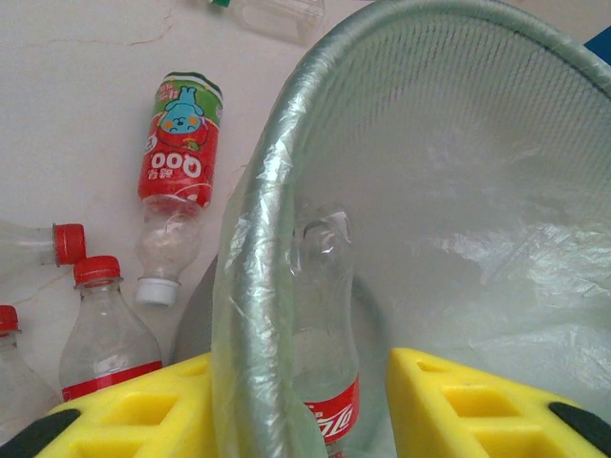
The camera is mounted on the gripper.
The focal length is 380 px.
From the camera's own point of view, is the red-labelled bottle located at (175, 186) toward its right or left? left
If the red-capped bottle located at (26, 247) were spun around to face directly away from the red-labelled bottle located at (175, 186), which side of the picture would it be facing, left or right? left
Were the red-capped bottle located at (26, 247) moved across to the gripper's other side, would it appear right of the gripper in the image? yes
